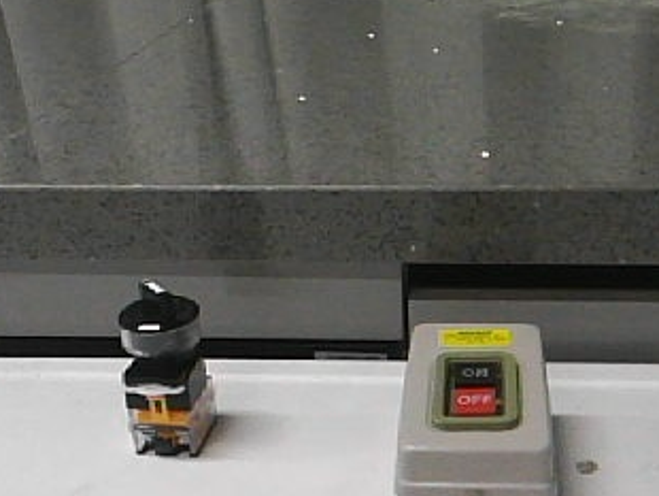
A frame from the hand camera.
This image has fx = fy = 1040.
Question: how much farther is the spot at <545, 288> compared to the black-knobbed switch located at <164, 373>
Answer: 7.0 centimetres behind.

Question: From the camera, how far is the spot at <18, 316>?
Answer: Roughly 55.7 centimetres from the viewpoint.

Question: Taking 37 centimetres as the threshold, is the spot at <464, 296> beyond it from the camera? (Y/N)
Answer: Y

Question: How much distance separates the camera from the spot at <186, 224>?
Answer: Estimated at 51.2 centimetres.

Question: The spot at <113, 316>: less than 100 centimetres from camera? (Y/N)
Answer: Y

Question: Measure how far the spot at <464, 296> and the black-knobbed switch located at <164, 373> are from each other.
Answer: It's about 15.9 centimetres.

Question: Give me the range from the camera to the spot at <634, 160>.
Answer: It's roughly 51.2 centimetres from the lens.

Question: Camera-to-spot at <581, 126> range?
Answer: It's about 57.3 centimetres away.

